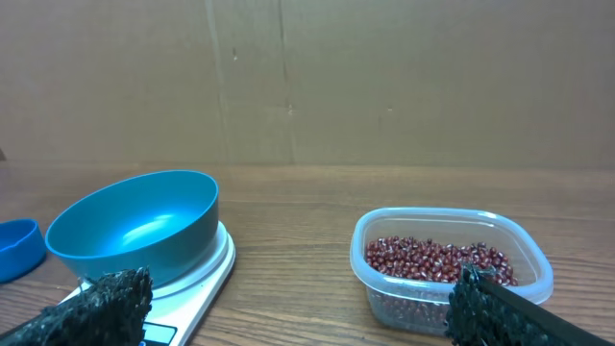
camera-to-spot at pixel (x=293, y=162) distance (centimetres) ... 66.2
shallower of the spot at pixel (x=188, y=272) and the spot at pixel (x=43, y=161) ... spot at pixel (x=188, y=272)
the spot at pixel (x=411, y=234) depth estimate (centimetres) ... 33.9
